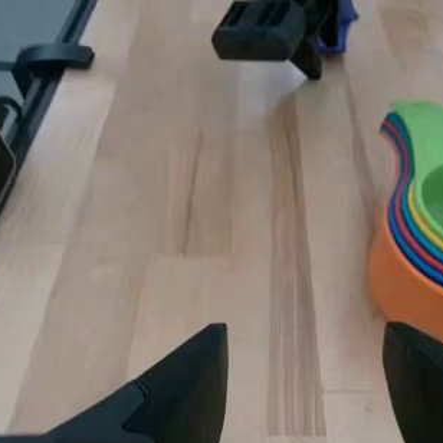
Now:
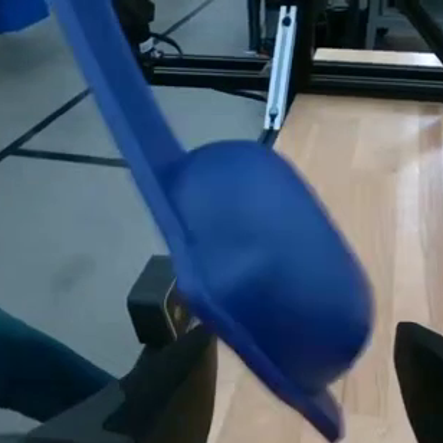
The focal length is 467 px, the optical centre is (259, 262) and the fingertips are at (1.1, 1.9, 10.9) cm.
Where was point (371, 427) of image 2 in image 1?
[216, 266]
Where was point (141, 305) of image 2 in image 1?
out of view
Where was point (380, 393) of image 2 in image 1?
[226, 232]
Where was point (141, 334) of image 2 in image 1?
out of view
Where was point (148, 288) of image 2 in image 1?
out of view
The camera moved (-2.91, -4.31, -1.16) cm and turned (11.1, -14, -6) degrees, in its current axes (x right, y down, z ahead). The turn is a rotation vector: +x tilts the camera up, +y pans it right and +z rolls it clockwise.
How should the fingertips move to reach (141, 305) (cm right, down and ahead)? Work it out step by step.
In image 1: out of view, so can't triangulate
Depth: about 28.9 cm
Right of the camera = (x - centre x) * depth / focal length = (141 - 259) * 28.9 / 467 = -7.3 cm
Down from the camera = (y - centre y) * depth / focal length = (305 - 262) * 28.9 / 467 = 2.7 cm
From the fingertips = (right, down, depth) - fingertips = (-7.3, 2.7, 28.9) - (1.1, 1.9, 10.9) = (-8.4, 0.8, 18.0) cm
Between the fingers? no
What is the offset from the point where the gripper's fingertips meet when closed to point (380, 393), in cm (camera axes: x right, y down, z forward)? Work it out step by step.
In image 1: (226, 232)
Lens distortion: small
Without the rotation = (226, 232) rotated by (-11.1, 14, 6) degrees = (340, 326)
Disparity in y = 326 - 393 = -67 px
Pixels from centre = 326 - 262 = 64 px
Depth = (focal length * move down - pixels from centre * move ahead) / disparity = (467 * (-4.31) - 64 * (-1.16)) / (-67) = (-2012.77 - (-74.24)) / (-67) = -1938.53 / (-67) = 28.9 cm
Right of the camera = (x - centre x) * depth / focal length = (380 - 259) * 28.9 / 467 = 7.5 cm
Down from the camera = (y - centre y) * depth / focal length = (393 - 262) * 28.9 / 467 = 8.1 cm
From the fingertips = (right, down, depth) - fingertips = (7.5, 8.1, 28.9) - (1.1, 1.9, 10.9) = (6.4, 6.2, 18.0) cm
Between the fingers? no
